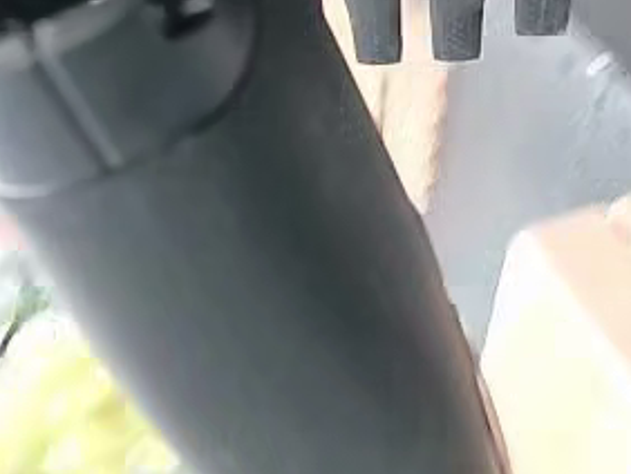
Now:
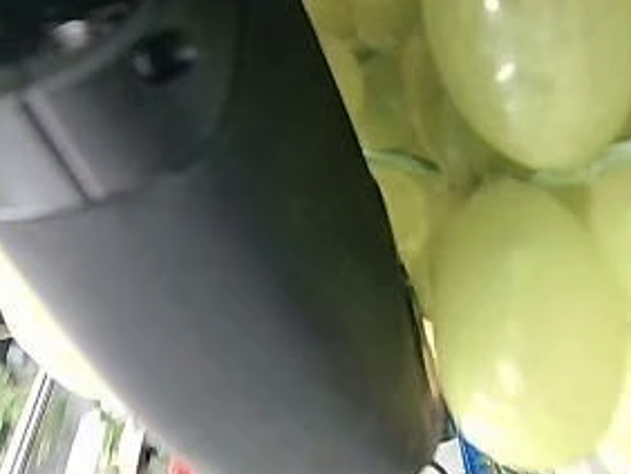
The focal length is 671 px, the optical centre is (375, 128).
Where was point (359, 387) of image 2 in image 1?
on the gripper
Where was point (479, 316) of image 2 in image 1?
out of view
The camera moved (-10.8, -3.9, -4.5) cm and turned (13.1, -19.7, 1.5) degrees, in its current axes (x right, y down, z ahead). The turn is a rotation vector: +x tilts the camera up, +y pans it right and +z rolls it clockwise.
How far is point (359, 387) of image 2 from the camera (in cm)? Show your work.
In image 1: it moves with the camera, so can't triangulate
Depth ≈ 7.9 cm
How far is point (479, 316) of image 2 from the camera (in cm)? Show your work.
In image 1: out of view, so can't triangulate
Depth ≈ 8.0 cm
